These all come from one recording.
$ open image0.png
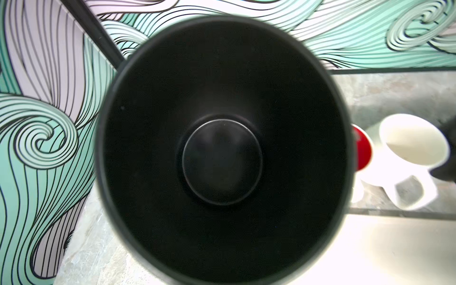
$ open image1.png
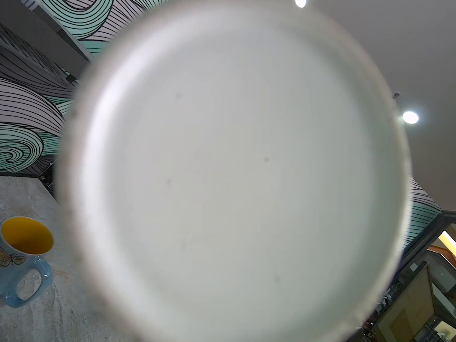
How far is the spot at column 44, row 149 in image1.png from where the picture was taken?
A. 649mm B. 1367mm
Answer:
A
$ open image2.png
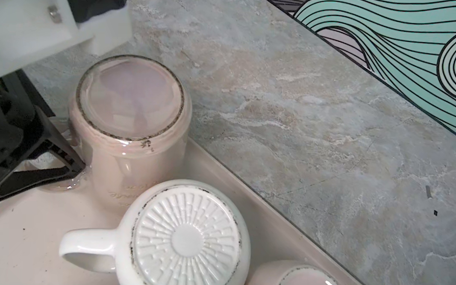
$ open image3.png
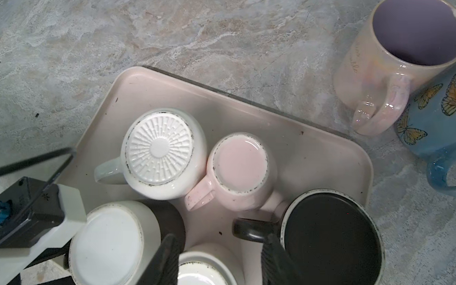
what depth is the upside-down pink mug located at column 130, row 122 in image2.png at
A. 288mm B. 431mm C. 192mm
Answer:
C
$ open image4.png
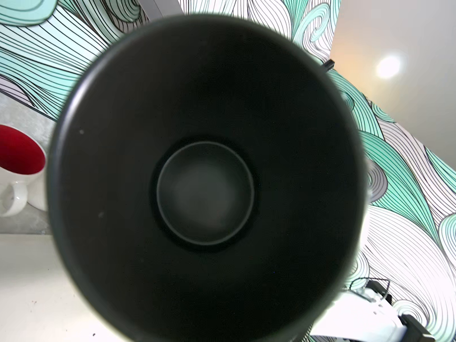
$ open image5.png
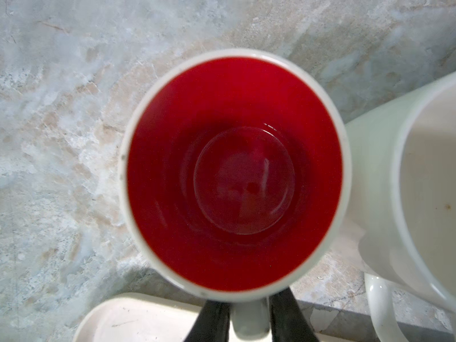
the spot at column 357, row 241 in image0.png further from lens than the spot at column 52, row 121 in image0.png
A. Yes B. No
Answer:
B
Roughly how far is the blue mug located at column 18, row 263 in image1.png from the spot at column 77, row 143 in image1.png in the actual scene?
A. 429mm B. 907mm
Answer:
A
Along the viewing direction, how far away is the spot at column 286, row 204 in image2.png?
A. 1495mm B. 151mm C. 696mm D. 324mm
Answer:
D
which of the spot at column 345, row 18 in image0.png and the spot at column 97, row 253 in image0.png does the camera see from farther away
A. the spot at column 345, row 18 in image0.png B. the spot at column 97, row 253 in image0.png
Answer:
A
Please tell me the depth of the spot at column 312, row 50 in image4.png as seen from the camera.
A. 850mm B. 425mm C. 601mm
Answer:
A
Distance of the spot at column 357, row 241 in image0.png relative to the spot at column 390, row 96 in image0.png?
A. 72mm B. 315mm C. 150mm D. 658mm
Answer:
B
